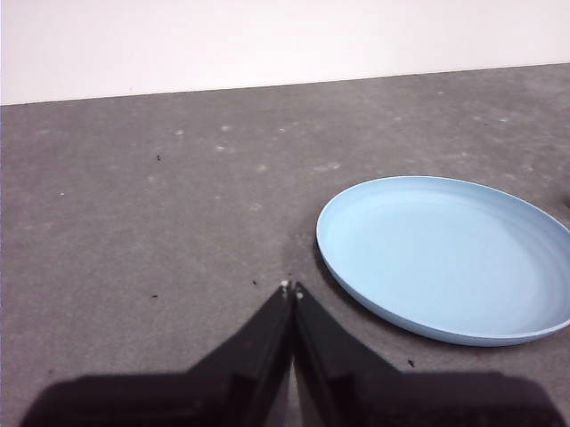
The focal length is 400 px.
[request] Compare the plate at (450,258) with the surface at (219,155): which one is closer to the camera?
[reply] The plate at (450,258) sits closer.
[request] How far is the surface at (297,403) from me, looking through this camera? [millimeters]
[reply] The camera is 226 mm from the surface at (297,403).
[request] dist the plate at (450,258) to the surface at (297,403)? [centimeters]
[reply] About 17.4 cm, straight-line.
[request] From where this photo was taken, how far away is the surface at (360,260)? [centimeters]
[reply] Roughly 32.4 cm.
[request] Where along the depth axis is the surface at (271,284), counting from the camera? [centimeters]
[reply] Around 30.5 cm.
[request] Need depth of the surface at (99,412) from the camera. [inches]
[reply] I'd estimate 2.0 in.
